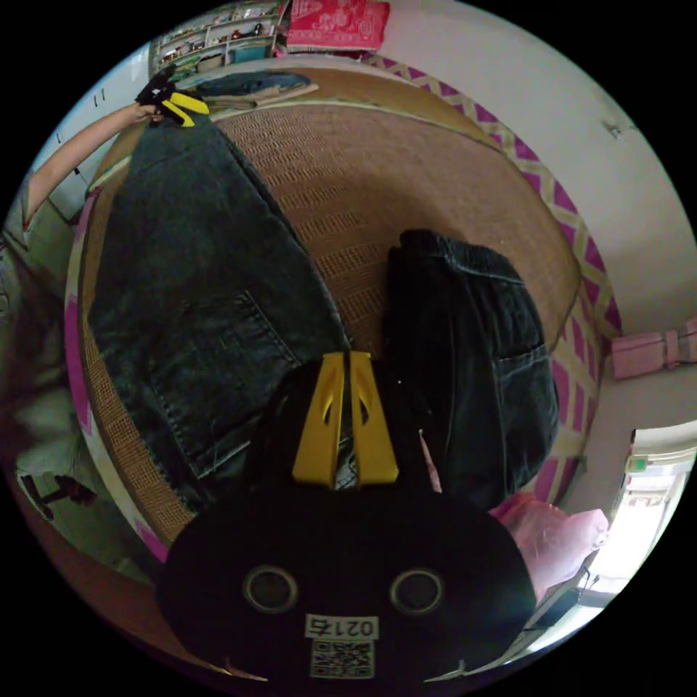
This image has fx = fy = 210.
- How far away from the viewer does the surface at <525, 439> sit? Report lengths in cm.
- 21.8 centimeters
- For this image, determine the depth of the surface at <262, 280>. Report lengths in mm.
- 223 millimeters
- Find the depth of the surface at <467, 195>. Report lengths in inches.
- 16.0 inches
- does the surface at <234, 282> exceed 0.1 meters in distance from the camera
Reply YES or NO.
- YES
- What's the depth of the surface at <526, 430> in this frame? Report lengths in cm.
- 22.1 centimeters
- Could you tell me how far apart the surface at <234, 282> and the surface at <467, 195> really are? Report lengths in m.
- 0.599 meters
